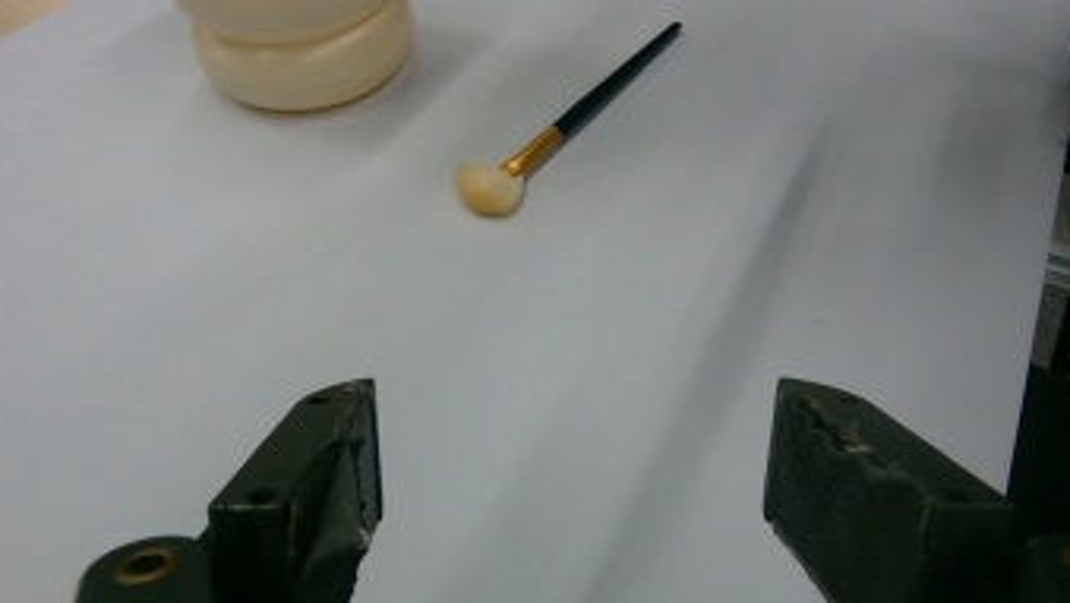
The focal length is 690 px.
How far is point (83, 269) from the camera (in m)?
0.264
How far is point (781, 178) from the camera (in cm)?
28.5
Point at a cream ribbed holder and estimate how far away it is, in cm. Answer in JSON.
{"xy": [291, 55], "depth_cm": 29.3}
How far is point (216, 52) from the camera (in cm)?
30.2
